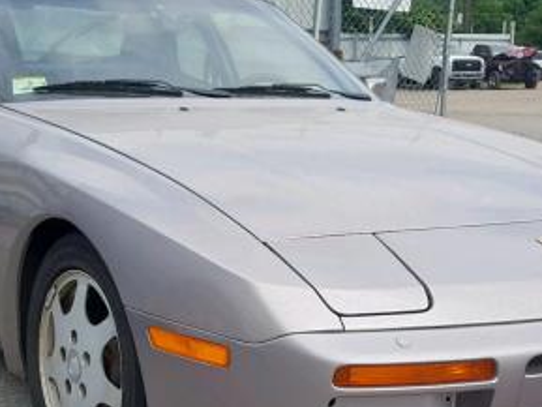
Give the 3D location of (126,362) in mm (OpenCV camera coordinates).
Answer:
(-348, 383, 2823)

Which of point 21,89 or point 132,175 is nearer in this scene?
point 132,175

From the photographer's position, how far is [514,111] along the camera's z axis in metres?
26.6

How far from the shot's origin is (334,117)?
400 centimetres

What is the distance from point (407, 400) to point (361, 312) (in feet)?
0.71

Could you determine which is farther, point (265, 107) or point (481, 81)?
point (481, 81)

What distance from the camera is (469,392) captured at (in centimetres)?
253

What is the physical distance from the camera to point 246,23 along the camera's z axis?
15.0ft

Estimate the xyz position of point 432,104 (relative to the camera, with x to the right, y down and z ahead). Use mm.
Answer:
(2304, -1412, 16981)

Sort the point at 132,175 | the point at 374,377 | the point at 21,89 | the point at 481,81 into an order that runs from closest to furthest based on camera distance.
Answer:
the point at 374,377 → the point at 132,175 → the point at 21,89 → the point at 481,81

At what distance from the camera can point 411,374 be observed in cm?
247

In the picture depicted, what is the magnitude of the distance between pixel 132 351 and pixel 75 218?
1.36 ft

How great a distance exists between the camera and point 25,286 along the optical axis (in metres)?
3.38

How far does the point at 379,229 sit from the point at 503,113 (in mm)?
23616

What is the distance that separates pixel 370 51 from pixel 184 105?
7.73m

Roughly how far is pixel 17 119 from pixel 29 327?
679 mm

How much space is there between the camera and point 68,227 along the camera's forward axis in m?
3.16

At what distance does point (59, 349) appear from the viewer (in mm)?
3201

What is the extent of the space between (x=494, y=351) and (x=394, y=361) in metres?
0.23

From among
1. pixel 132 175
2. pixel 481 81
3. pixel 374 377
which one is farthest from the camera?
pixel 481 81

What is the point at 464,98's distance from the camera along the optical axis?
32956 mm

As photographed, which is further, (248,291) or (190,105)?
(190,105)

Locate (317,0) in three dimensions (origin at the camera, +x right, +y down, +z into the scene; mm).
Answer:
(410, -1757, 10448)
